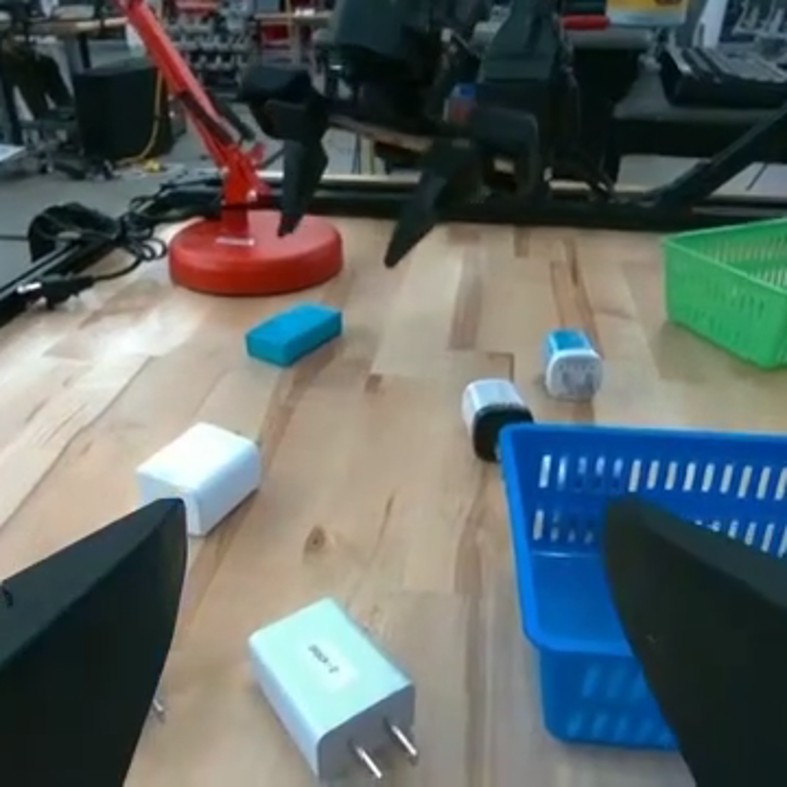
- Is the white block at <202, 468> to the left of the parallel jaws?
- yep
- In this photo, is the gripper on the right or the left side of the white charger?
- right
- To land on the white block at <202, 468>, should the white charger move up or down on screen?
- up
